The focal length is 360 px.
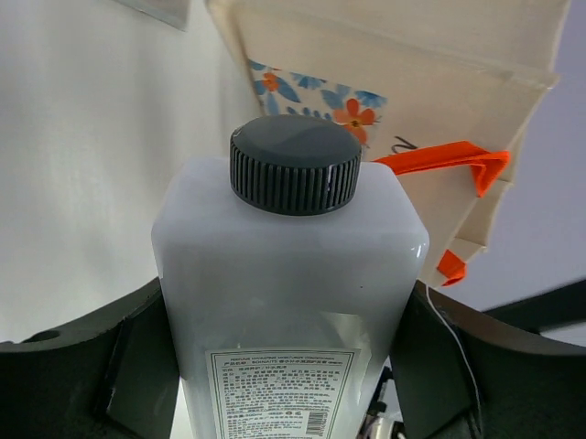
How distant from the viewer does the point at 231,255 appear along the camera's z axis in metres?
0.09

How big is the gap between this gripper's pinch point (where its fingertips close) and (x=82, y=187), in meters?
0.15

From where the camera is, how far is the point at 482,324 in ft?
0.27

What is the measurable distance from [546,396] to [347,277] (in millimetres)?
47

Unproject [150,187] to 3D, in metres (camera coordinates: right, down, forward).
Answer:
(-0.107, -0.026, 0.264)

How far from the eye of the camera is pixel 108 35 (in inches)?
8.45

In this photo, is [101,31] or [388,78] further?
[388,78]

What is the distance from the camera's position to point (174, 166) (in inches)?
11.06

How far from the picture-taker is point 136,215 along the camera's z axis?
25.8 cm

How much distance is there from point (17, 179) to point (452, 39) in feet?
0.96

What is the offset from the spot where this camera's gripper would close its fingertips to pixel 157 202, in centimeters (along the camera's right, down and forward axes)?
(-10.3, -3.5, 12.3)

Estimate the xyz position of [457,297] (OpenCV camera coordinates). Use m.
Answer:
(0.350, 0.161, 0.763)

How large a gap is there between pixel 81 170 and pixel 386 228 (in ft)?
0.66

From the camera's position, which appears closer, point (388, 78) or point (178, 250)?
point (178, 250)

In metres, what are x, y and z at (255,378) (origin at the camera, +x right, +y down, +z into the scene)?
(-0.013, 0.050, 0.114)

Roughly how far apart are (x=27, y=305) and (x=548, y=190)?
0.76 meters

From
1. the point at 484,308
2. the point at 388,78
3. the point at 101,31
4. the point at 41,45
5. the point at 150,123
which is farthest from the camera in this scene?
the point at 484,308

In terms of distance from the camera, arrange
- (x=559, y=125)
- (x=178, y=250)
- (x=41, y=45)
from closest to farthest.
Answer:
(x=178, y=250) < (x=41, y=45) < (x=559, y=125)

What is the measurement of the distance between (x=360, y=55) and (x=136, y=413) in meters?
0.28

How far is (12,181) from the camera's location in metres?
0.18

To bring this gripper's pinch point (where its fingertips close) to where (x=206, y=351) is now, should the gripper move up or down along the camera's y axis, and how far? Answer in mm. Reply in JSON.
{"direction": "down", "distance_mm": 19}

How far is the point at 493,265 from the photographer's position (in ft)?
2.34

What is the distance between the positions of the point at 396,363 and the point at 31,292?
0.668 feet

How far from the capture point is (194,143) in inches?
11.63

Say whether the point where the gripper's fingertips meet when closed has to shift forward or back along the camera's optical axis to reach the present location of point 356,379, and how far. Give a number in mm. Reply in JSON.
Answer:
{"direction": "back", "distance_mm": 29}

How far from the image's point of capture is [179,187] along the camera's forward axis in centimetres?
10.0
